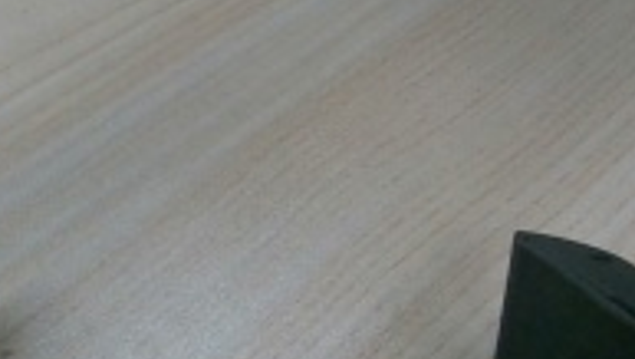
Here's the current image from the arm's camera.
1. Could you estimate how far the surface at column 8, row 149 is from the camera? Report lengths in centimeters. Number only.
12
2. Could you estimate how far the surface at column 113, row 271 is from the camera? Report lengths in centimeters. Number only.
11
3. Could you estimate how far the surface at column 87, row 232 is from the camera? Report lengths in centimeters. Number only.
11
